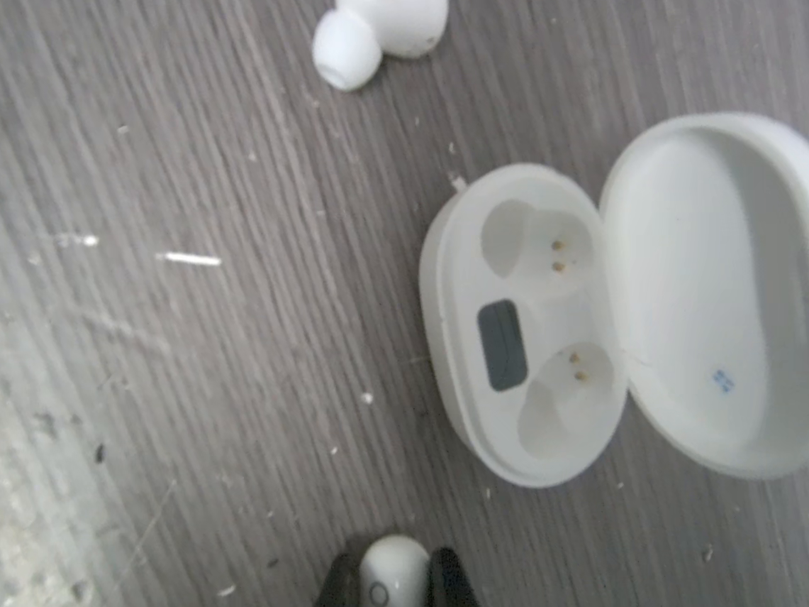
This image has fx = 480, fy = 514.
**Question:** With y measured upward from the image's bottom edge, which of the earbud at (x=390, y=15) or the lid comes first when sorting by y ascending?
**Answer:** the lid

**Question:** If you flipped this picture across its horizontal axis, on which side of the earbud at (x=390, y=15) would the lid be: left or right?
**Answer:** right

**Question:** If the image is read out row by row starting from the top, is the earbud at (x=390, y=15) reached before the lid?
**Answer:** yes

**Question:** If the image's left-right axis were kept as is, which side of the lid would the earbud at (x=390, y=15) be on: left or right?
**Answer:** left

